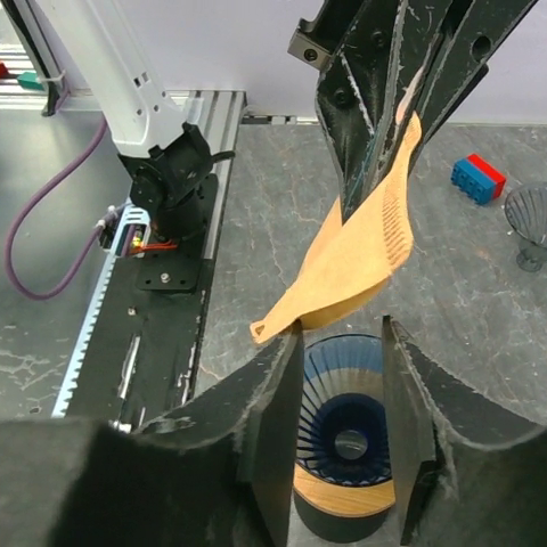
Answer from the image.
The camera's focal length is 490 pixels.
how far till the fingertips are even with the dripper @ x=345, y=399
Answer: 7.1 centimeters.
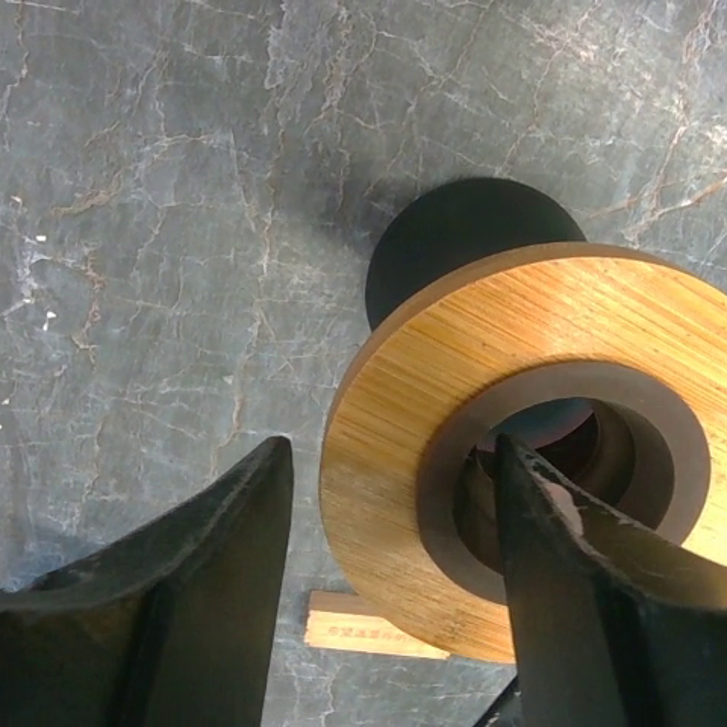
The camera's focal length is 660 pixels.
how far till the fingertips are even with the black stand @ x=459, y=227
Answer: 10.2 centimeters.
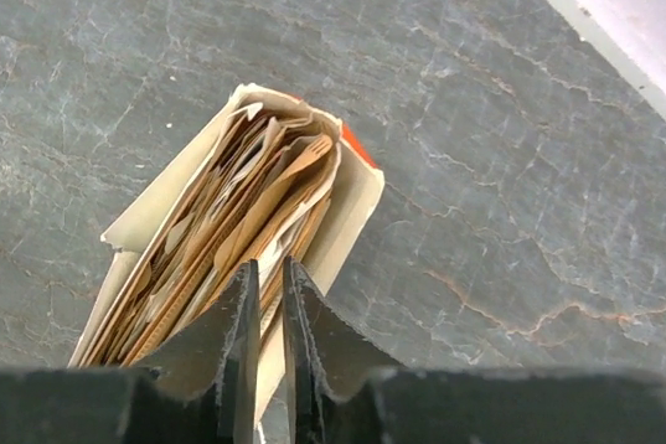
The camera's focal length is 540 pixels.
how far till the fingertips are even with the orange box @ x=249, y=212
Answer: 2.7 centimeters.
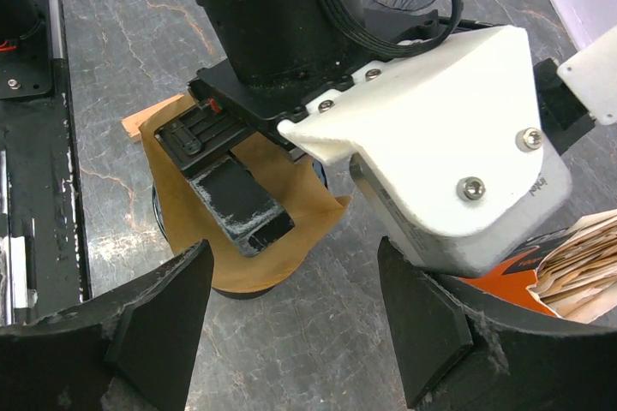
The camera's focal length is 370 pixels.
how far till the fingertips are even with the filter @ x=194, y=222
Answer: 3.2 centimeters.
